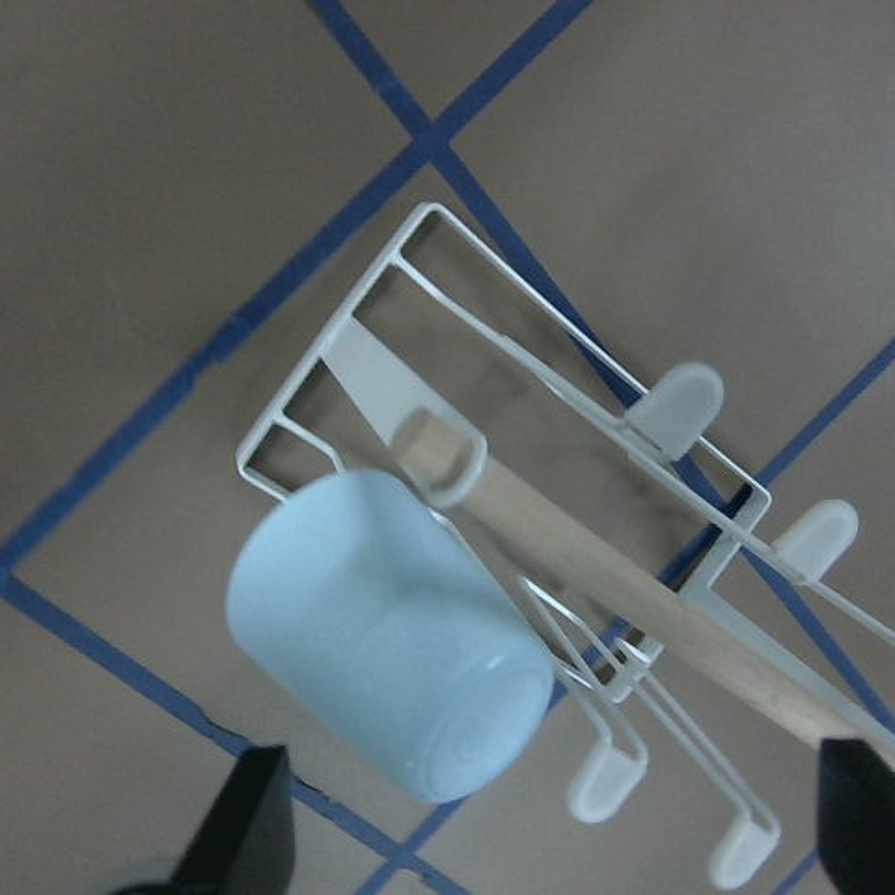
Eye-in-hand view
How far to go forward till I'm level with the cup at 362,606 in m?
0.065
State the up/down offset of the cup at 362,606 from the gripper's pointing line in the gripper's frame. Use m. Positive means up.
0.009
Is the cup at 362,606 to the gripper's left or to its right?
left
